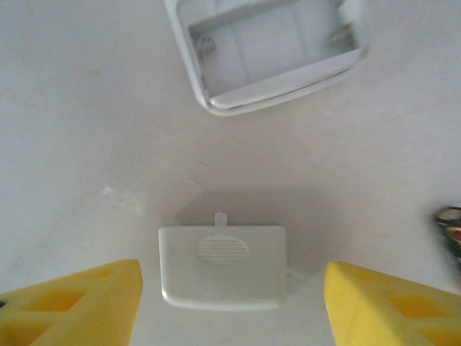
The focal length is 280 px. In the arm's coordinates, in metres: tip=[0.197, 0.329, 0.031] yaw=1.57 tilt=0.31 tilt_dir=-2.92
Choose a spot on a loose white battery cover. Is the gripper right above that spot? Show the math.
Loose white battery cover: pixel (222, 264)
Spot straight below the gripper: (235, 257)
Error right in the image ≈ -0.005 m
Error up in the image ≈ -0.002 m
Image right, in the arm's axes = (cos(yaw), sin(yaw)) = (cos(1.57), sin(1.57)) = (0.001, 1.000)
Image up, in the arm's axes = (-sin(yaw), cos(yaw)) = (-1.000, 0.001)
Move = error right × image right + error up × image up = -0.005 × (0.001, 1.000) + (-0.002) × (-1.000, 0.001) = (0.002, -0.005) m
Target = tip + move = (0.197, 0.329) + (0.002, -0.005) = (0.199, 0.324) m
Distance to move = √(0.002² + (-0.005)²) = 0.005 m
Lined up (within 0.02 m)? 0.005 < 0.02, so yes
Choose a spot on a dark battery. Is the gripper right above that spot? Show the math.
Dark battery: pixel (451, 234)
Spot straight below the gripper: (235, 257)
Error right in the image ≈ 0.075 m
Error up in the image ≈ 0.013 m
Image right, in the arm's axes = (cos(yaw), sin(yaw)) = (cos(1.57), sin(1.57)) = (0.001, 1.000)
Image up, in the arm's axes = (-sin(yaw), cos(yaw)) = (-1.000, 0.001)
Move = error right × image right + error up × image up = 0.075 × (0.001, 1.000) + 0.013 × (-1.000, 0.001) = (-0.013, 0.075) m
Target = tip + move = (0.197, 0.329) + (-0.013, 0.075) = (0.184, 0.404) m
Distance to move = √((-0.013)² + 0.075²) = 0.076 m
Lined up (within 0.02 m)? 0.076 ≥ 0.02, so no
